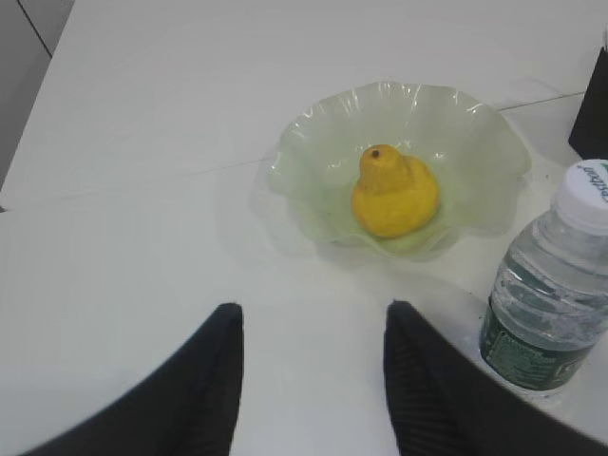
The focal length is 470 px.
### I'm trying to figure out how much farther back the spot at pixel (363, 127) is than the pear at (395, 193). Any idea?
[A] 0.43 metres [B] 0.17 metres [C] 0.27 metres [D] 0.11 metres
D

### From this vantage point, how far off is the spot at pixel (443, 28)?
[A] 0.35 metres [B] 1.17 metres [C] 0.64 metres
C

### Tell me how far into the scene the spot at pixel (192, 253) sits, measured from the camera.
[A] 0.44 metres [B] 0.27 metres
A

### Say how far the pear at (395, 193) is from the plate at (314, 142).
[A] 0.12 metres [B] 0.07 metres
A

### Which one is closer to the lens, the plate at (314, 142) or the spot at pixel (107, 360), in this image?
[A] the plate at (314, 142) [B] the spot at pixel (107, 360)
B

### So how far away from us is the spot at pixel (494, 142) in this picture?
[A] 0.42 metres [B] 0.14 metres [C] 0.24 metres
A

